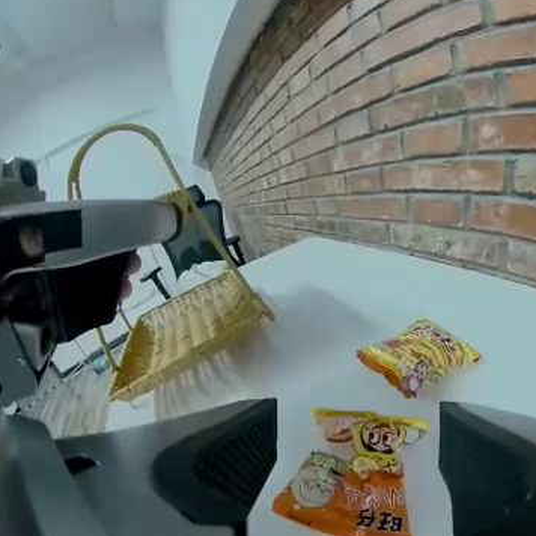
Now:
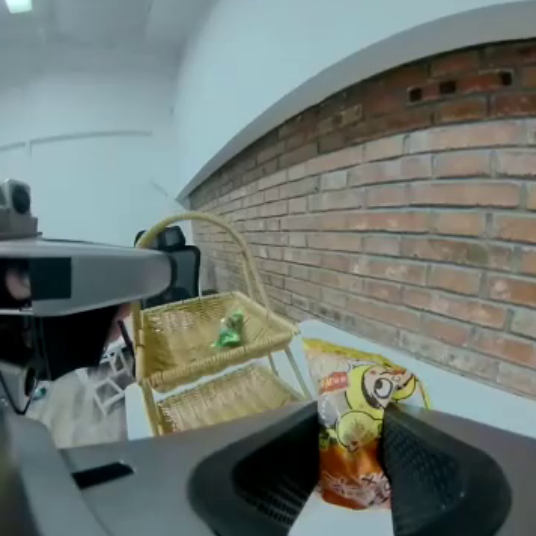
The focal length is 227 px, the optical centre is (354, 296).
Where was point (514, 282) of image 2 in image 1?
[504, 120]
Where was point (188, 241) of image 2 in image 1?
[209, 196]
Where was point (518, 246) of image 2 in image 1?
[498, 71]
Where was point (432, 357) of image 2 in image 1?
[427, 249]
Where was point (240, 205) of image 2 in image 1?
[240, 145]
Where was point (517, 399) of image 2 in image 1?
[535, 293]
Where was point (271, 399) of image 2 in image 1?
[234, 299]
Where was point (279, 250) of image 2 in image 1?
[275, 175]
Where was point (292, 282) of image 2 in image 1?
[292, 204]
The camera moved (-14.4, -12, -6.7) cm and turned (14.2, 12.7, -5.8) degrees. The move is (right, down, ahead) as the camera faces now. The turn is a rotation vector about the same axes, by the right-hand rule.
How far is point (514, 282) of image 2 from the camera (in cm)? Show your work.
Same point in image 1: (504, 120)
Lens distortion: too large to triangulate
Depth by eye ≈ 37.9 cm
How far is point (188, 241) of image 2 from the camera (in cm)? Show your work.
Same point in image 1: (209, 196)
Lens distortion: too large to triangulate
Depth by eye ≈ 189.2 cm
